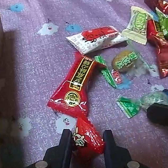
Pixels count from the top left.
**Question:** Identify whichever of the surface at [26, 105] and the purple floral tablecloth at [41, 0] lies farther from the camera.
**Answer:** purple floral tablecloth at [41, 0]

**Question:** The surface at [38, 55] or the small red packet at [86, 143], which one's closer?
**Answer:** small red packet at [86, 143]

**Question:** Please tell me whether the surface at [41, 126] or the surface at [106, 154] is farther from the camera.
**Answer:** surface at [41, 126]

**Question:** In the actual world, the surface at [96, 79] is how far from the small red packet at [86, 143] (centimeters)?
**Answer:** 7.4

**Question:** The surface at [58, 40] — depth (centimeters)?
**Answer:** 18.4

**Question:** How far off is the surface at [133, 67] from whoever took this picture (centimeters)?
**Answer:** 17.4

